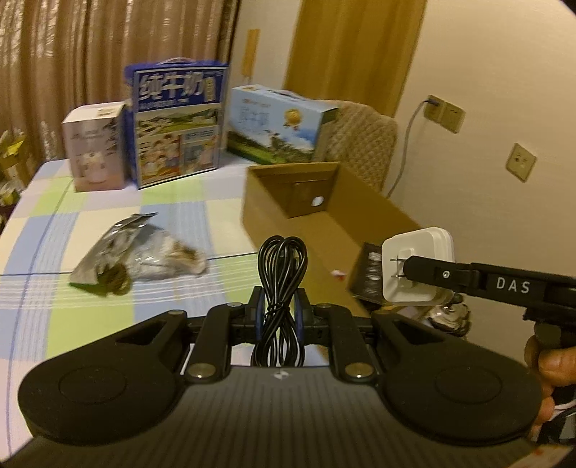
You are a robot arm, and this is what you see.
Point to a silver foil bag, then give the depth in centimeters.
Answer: [112, 248], 37.6 centimeters
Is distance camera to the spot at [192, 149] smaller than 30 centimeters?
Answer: No
